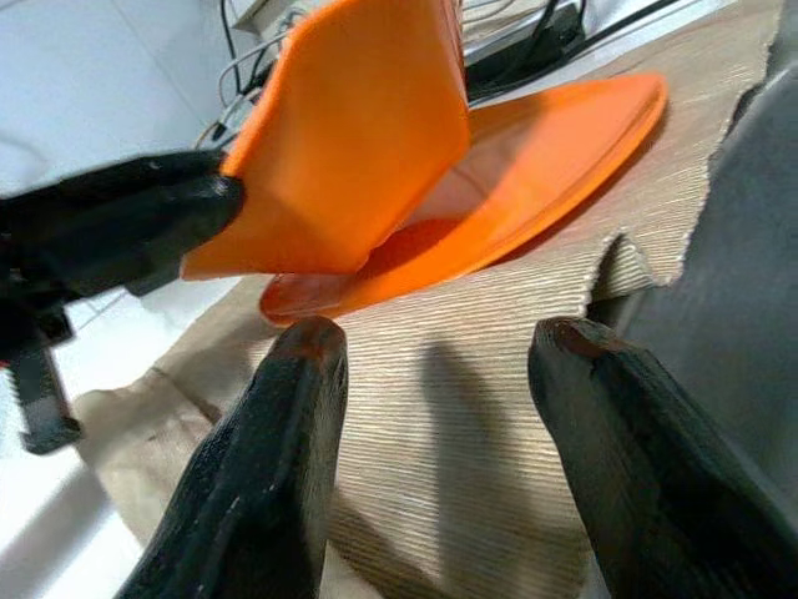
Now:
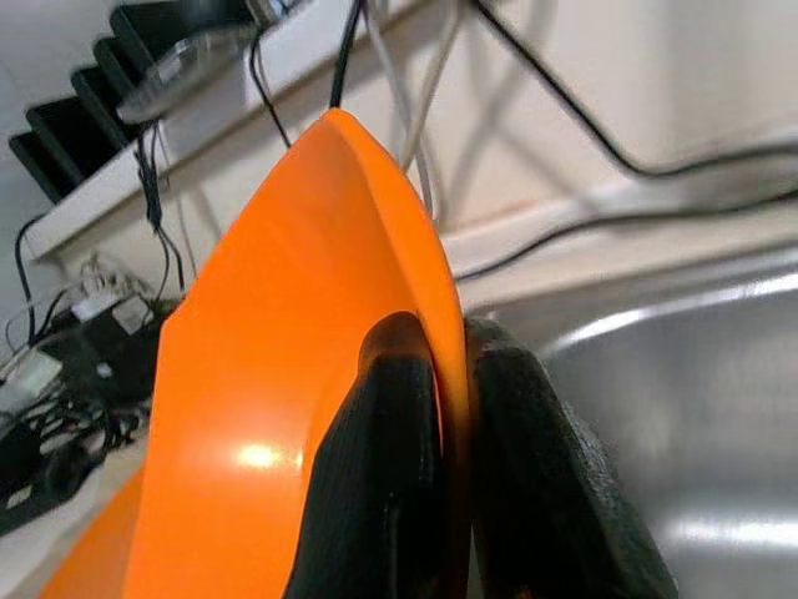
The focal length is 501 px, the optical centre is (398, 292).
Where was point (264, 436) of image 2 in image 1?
out of view
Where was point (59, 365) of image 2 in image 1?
hidden
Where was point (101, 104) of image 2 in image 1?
out of view
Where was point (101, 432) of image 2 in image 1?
hidden
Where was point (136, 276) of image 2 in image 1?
hidden
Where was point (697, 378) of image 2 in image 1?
out of view
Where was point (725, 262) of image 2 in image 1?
out of view
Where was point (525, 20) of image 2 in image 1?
out of view
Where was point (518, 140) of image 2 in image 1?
out of view
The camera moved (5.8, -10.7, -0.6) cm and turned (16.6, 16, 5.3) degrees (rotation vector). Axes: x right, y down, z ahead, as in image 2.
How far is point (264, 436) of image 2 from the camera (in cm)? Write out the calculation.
Match in image 1: out of view, so can't triangulate
Depth by eye ≈ 18.9 cm
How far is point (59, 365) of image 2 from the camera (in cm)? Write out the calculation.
Match in image 1: hidden, so can't triangulate
Depth by eye ≈ 59.2 cm
